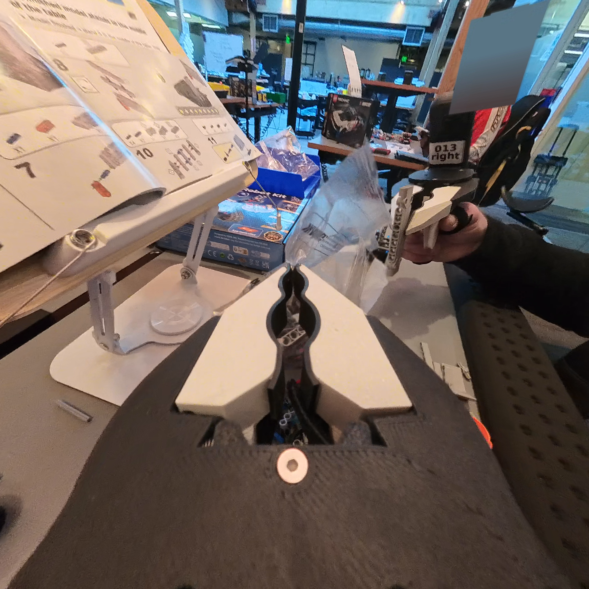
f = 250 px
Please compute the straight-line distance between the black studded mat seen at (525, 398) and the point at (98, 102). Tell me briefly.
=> ~46.8 centimeters
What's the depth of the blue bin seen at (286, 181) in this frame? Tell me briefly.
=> Its depth is about 54.3 centimeters.
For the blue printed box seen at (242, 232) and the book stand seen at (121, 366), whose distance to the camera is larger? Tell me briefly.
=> The blue printed box is farther.
